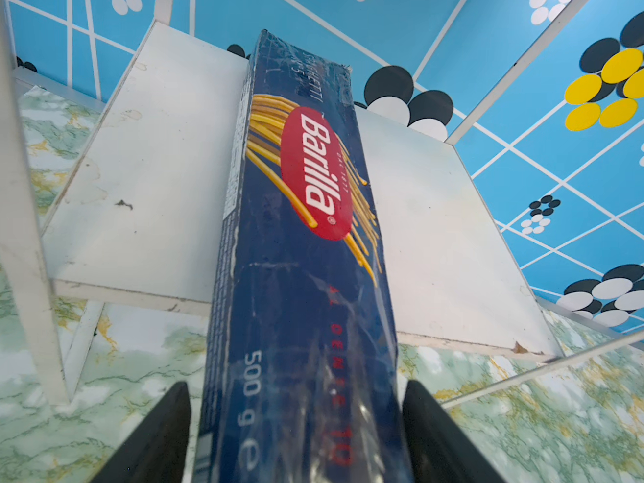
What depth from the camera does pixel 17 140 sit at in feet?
0.204

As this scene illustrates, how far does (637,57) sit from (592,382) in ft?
1.337

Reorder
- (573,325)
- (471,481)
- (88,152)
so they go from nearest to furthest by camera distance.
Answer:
(471,481)
(88,152)
(573,325)

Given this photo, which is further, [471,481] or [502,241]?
[502,241]

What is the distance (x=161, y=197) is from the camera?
14.4cm

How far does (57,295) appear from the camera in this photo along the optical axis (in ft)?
0.372

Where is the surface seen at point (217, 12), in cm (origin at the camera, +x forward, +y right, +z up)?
(31.2, -10.9, 22.2)

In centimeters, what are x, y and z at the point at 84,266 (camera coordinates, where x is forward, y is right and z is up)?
(11.4, -8.7, -0.8)

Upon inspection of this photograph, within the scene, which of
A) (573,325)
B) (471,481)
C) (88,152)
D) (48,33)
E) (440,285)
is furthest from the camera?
(573,325)

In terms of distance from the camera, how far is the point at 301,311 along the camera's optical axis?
0.099 m

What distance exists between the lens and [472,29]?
32.8cm

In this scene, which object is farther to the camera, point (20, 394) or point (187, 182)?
point (20, 394)

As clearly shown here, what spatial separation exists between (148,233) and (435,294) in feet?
0.515

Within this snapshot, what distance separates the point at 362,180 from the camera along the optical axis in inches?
6.35

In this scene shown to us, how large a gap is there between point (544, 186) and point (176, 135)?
1.571ft

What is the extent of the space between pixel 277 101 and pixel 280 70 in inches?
1.41

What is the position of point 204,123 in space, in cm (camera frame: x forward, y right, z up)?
(18.4, -6.9, 6.6)

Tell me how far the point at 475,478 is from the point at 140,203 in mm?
141

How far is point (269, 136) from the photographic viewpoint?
145 mm

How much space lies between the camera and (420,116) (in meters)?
0.394

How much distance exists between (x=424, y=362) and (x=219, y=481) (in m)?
0.354

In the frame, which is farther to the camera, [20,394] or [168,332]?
[168,332]

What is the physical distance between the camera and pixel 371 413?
9.2cm
